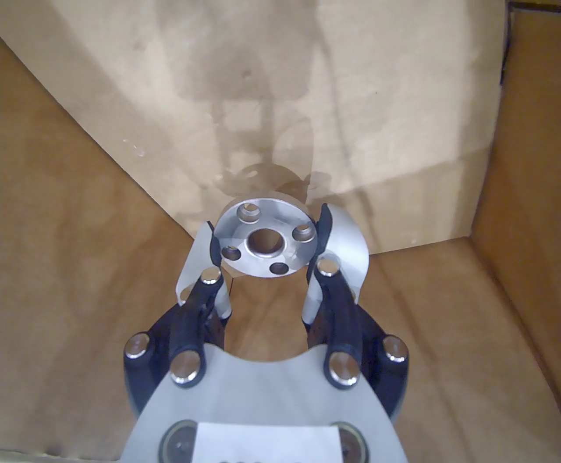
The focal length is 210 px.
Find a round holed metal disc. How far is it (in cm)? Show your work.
Position in the image: (268, 236)
Edges: (220, 243), (314, 228)
Size in the image = √((314 − 220)² + (243 − 228)²) = 95 px
Physical size ≈ 5.1 cm
Distance from the camera = focal length × physical size ÷ size in the image = 210 × 5.1 ÷ 95 = 11.3 cm
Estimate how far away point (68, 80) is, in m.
0.101
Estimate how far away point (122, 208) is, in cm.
13.7
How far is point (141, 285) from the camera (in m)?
0.137
